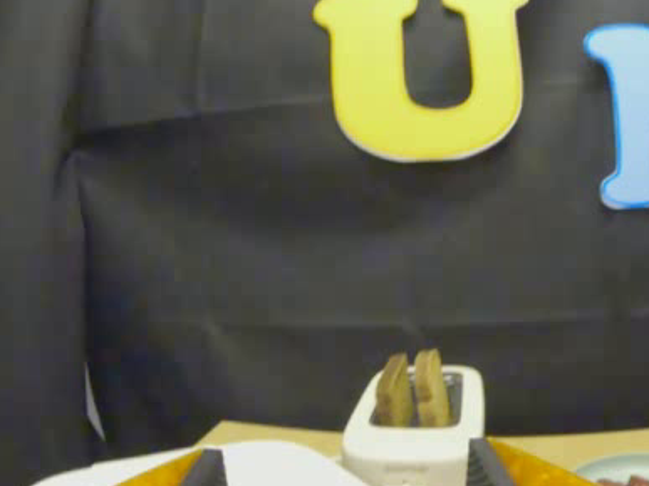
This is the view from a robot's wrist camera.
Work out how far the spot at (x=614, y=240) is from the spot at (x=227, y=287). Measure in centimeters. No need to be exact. 65 centimeters
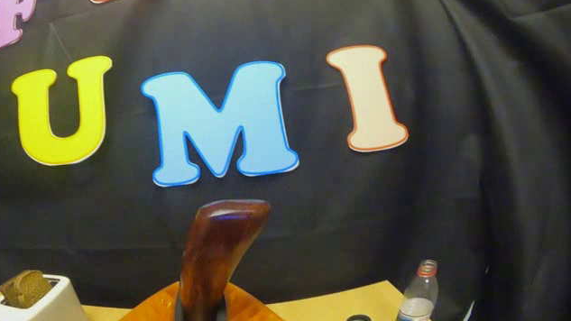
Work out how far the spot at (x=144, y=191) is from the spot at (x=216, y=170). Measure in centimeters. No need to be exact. 18 centimeters
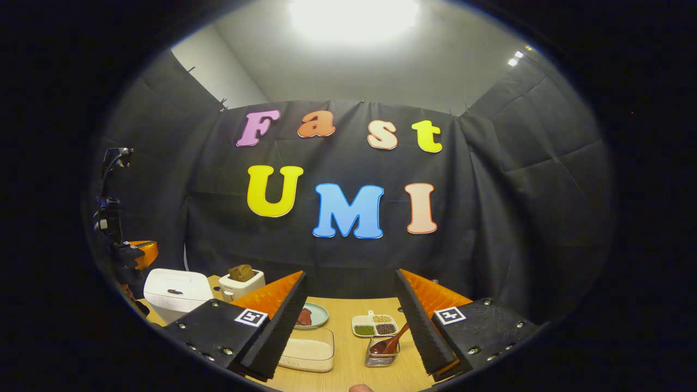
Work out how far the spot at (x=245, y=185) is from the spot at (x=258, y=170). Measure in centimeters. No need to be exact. 12 centimeters
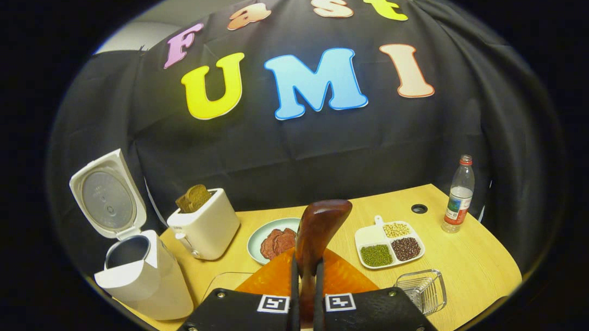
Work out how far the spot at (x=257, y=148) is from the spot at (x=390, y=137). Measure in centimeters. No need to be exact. 50 centimeters
